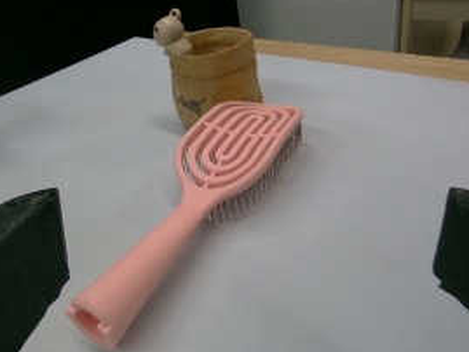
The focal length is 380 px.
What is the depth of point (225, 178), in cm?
24.0
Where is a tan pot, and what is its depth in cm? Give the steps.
Position in the image: (215, 72)
Edges: (173, 82), (255, 66)
Span in the image = sqrt((255 - 173)**2 + (82 - 66)**2) = 84 px
Physical span ~ 7.2 cm
Distance from the camera = focal length * physical span / span in the image = 380 * 7.2 / 84 = 32.6 cm
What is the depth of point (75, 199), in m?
0.309
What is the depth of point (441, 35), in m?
1.543
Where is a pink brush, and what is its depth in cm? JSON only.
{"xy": [239, 142], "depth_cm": 26.4}
